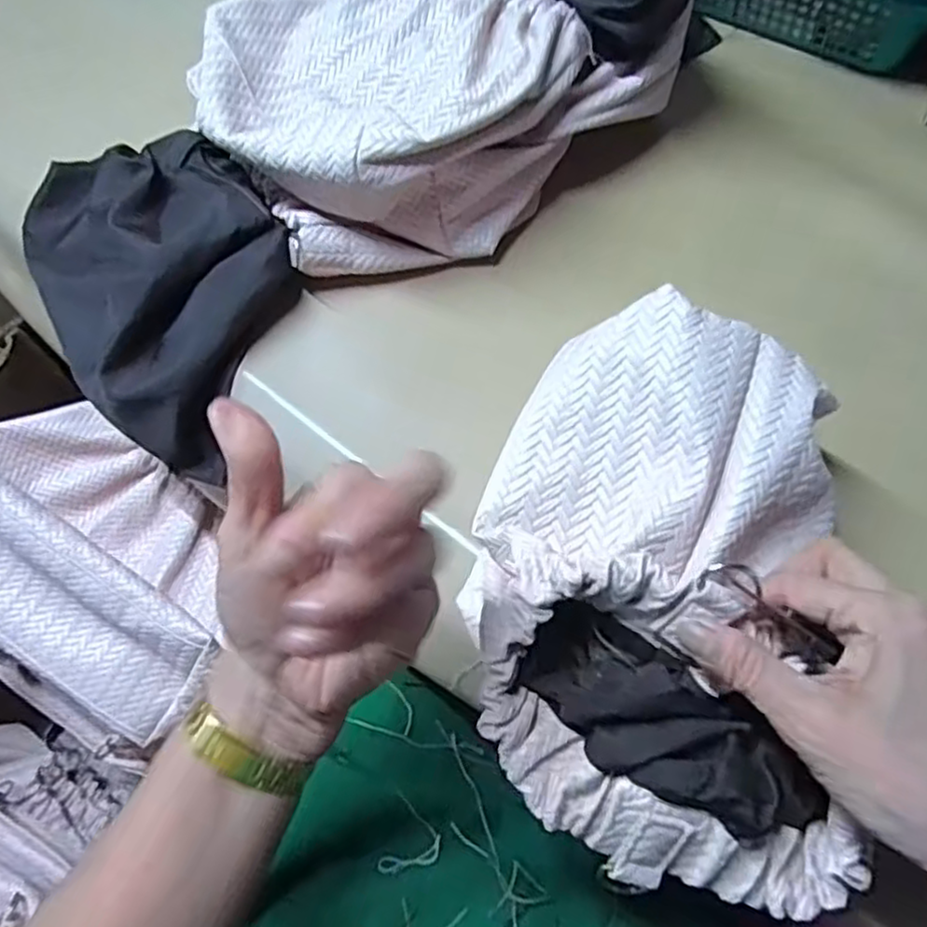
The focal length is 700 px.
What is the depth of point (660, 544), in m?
0.286
